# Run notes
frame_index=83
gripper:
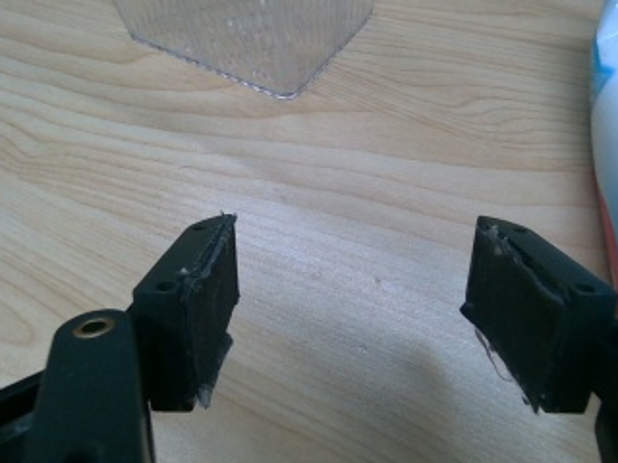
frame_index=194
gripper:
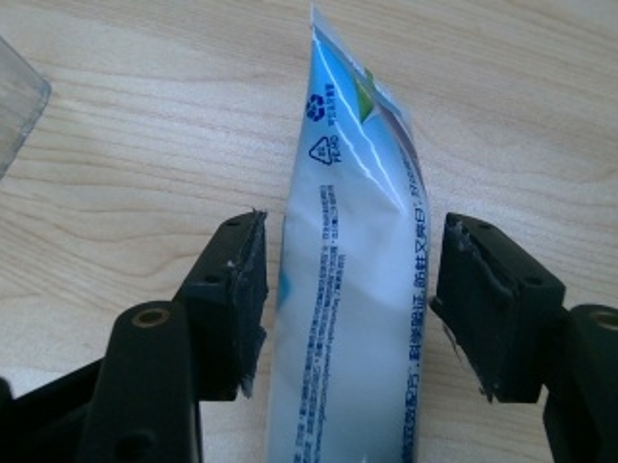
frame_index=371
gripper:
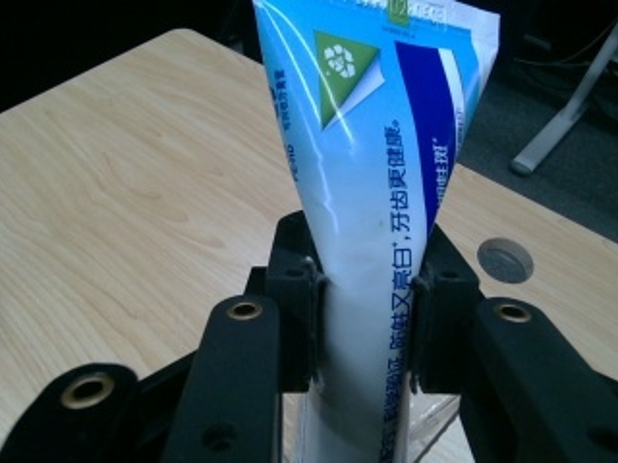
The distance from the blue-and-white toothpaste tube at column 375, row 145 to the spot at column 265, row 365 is 0.05 m.
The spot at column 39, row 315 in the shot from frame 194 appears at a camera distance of 0.14 m.
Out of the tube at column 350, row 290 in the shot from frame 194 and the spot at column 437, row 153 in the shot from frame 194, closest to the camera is the tube at column 350, row 290 in the shot from frame 194.
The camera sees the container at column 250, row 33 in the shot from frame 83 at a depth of 0.16 m.
